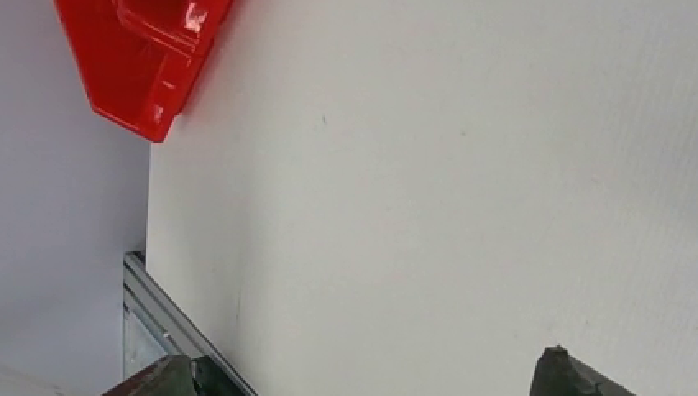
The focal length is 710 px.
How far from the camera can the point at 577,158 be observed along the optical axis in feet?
1.157

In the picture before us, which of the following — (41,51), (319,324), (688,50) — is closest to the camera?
(688,50)

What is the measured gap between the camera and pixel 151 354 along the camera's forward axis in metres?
0.842

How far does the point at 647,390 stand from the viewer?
330 mm

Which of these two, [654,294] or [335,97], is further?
[335,97]

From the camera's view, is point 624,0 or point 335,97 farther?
point 335,97

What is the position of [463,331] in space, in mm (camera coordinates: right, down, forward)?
(69, 81, 423)

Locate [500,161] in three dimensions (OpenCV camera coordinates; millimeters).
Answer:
(83, -20, 392)

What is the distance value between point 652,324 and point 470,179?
0.435 feet

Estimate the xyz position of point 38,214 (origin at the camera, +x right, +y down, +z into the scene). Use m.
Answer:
(-0.352, 0.019, 0.803)

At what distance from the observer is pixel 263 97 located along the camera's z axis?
0.578 m

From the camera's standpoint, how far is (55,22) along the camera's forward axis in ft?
2.425

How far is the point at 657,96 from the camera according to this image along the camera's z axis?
317 millimetres

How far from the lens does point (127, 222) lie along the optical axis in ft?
2.854

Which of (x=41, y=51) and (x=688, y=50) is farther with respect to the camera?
(x=41, y=51)

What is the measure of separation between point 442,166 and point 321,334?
0.626 ft

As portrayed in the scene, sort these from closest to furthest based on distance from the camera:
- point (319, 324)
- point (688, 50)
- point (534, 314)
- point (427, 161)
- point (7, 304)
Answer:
point (688, 50), point (534, 314), point (427, 161), point (319, 324), point (7, 304)

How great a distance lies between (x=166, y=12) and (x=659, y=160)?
417 mm

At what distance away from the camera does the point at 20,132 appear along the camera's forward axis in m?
0.759

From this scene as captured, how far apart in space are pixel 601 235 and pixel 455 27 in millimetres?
147

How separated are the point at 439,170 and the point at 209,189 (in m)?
0.307

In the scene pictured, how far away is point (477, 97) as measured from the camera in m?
0.401

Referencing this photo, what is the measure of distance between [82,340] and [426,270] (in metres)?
0.617
